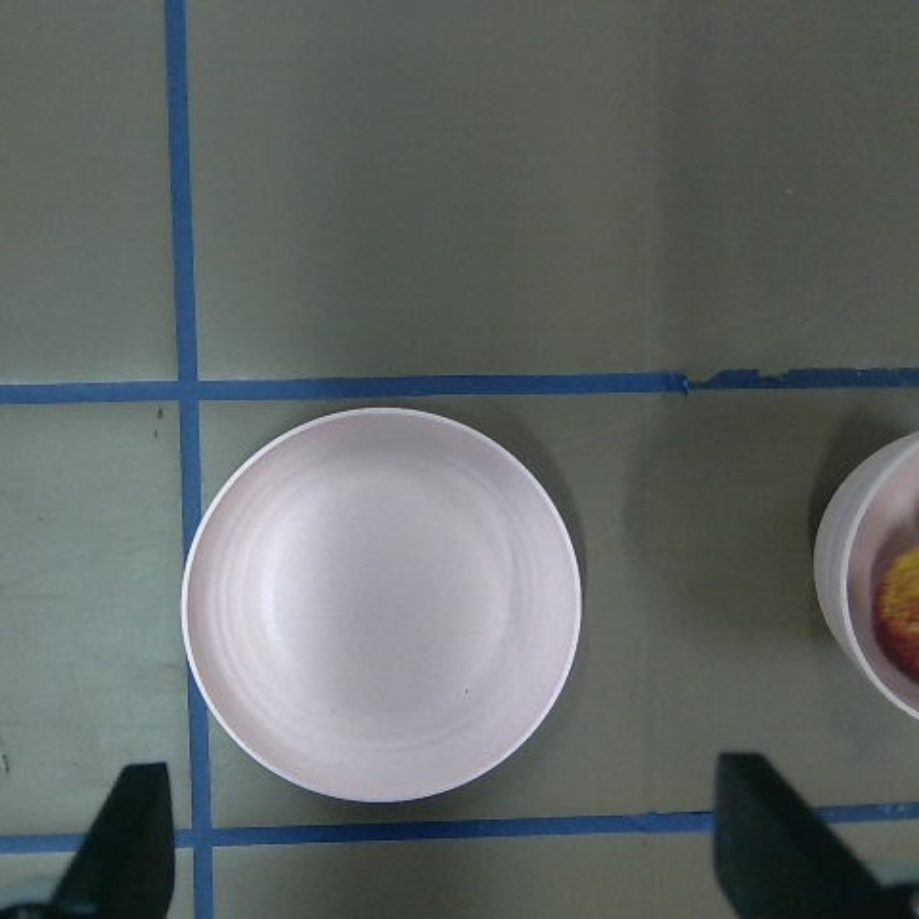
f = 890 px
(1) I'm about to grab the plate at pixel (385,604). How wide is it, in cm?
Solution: Probably around 20 cm.
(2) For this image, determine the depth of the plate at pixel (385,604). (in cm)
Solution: Roughly 47 cm from the viewpoint.
